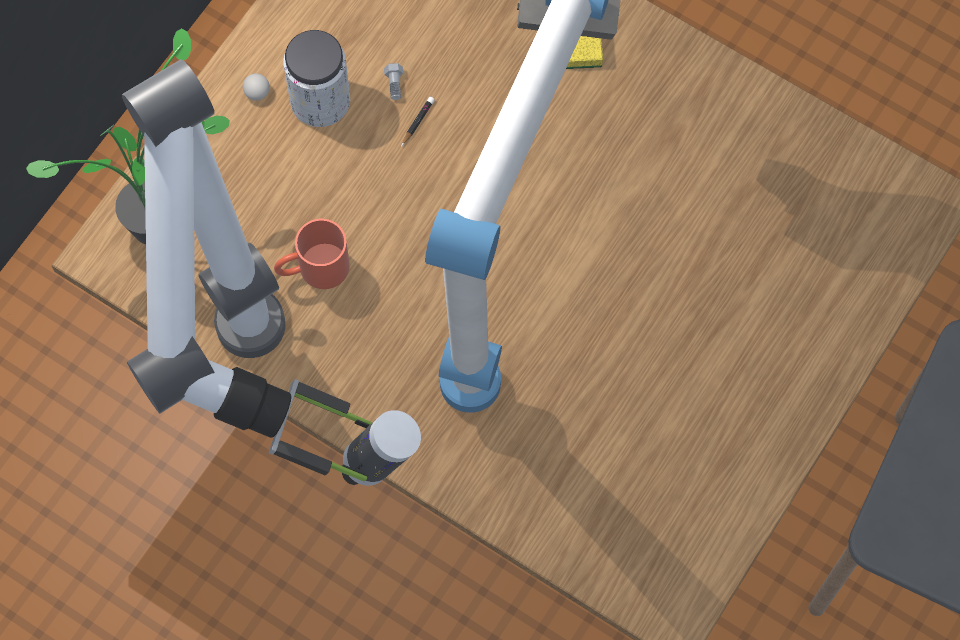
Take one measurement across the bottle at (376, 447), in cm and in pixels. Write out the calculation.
Actual size ~ 5.9 cm
Endpoints: (363, 432), (395, 467)
Size in pixels = sqrt((395 - 363)**2 + (467 - 432)**2) = 47 px
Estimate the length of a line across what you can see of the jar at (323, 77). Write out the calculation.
Actual size ~ 8.6 cm
Endpoints: (287, 82), (347, 74)
Size in pixels = sqrt((347 - 287)**2 + (82 - 74)**2) = 61 px
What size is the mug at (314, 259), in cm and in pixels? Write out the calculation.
Actual size ~ 9.5 cm
Endpoints: (307, 282), (328, 220)
Size in pixels = sqrt((328 - 307)**2 + (282 - 220)**2) = 65 px
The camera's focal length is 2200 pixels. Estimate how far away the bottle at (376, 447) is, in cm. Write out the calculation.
Depth = focal length * actual size / size in pixels = 2200 * 5.9 / 47 = 276.2 cm
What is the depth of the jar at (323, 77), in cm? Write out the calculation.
Depth = focal length * actual size / size in pixels = 2200 * 8.6 / 61 = 310.2 cm
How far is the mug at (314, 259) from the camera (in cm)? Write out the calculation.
Depth = focal length * actual size / size in pixels = 2200 * 9.5 / 65 = 321.5 cm
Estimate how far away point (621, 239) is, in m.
3.209
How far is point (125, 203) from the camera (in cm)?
314.0
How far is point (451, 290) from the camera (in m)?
2.657
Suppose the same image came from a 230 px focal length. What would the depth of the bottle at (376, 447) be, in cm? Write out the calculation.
Depth = focal length * actual size / size in pixels = 230 * 5.9 / 47 = 28.9 cm
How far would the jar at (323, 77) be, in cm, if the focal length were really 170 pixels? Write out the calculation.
Depth = focal length * actual size / size in pixels = 170 * 8.6 / 61 = 24.0 cm
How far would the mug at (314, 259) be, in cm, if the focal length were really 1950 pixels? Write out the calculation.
Depth = focal length * actual size / size in pixels = 1950 * 9.5 / 65 = 285.0 cm
